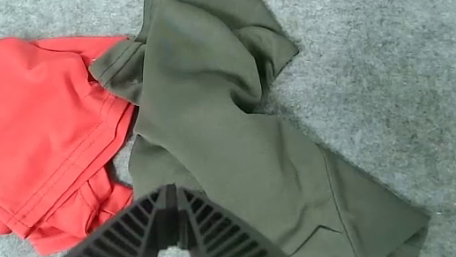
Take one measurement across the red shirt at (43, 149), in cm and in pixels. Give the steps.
Real span ≈ 18.6 cm
Edges: (41, 40), (45, 255)
Apparent span = √((45 − 41)² + (255 − 40)²) = 215 px
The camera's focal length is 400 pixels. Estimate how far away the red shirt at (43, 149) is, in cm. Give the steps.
Depth = focal length × real span ÷ apparent span = 400 × 18.6 ÷ 215 = 34.6 cm
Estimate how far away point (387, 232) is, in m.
0.27
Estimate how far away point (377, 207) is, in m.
0.28
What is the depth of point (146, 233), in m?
0.10
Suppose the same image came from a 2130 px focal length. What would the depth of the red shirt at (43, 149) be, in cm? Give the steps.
Depth = focal length × real span ÷ apparent span = 2130 × 18.6 ÷ 215 = 184.3 cm
